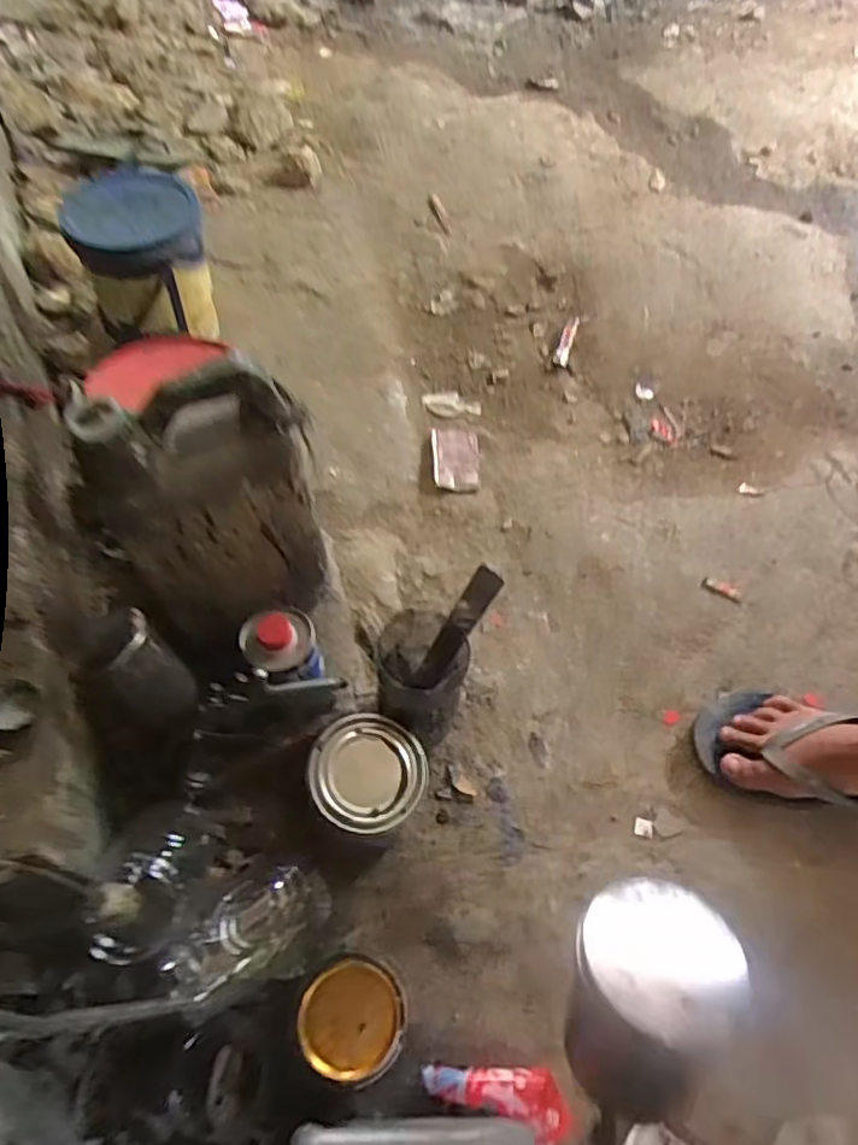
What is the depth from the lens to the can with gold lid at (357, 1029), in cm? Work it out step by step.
Edges: (352, 955), (353, 1087)
Actual size across the line of sight ≈ 11.8 cm
Apparent size = sqrt((353 - 352)^2 + (1087 - 955)^2) = 132 px
Focal length ≈ 700 px
Depth = focal length * actual size / apparent size = 700 * 11.8 / 132 = 62.6 cm
